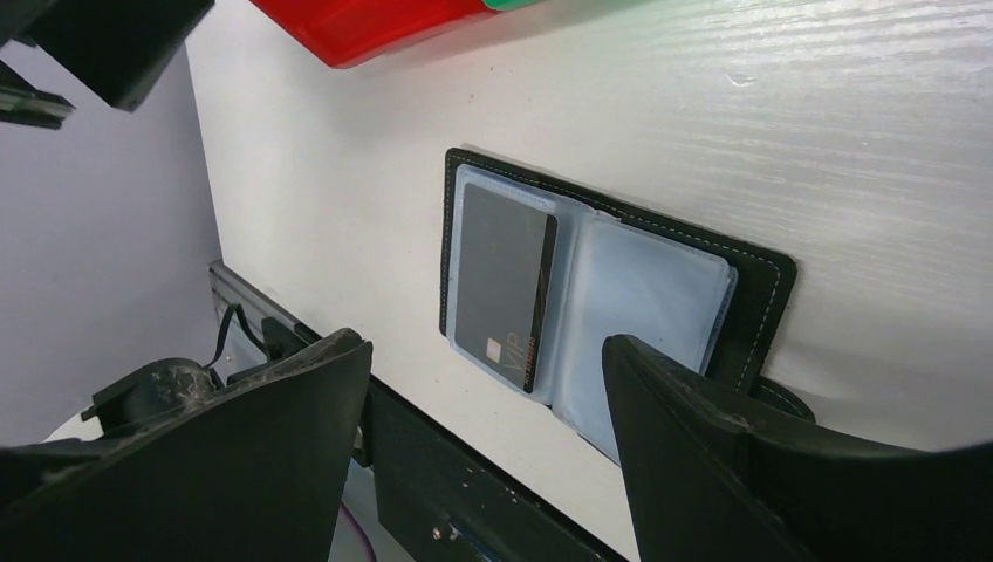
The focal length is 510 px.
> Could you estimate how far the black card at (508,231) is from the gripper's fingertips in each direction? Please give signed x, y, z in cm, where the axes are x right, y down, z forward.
(0.9, -3.8, 6.4)
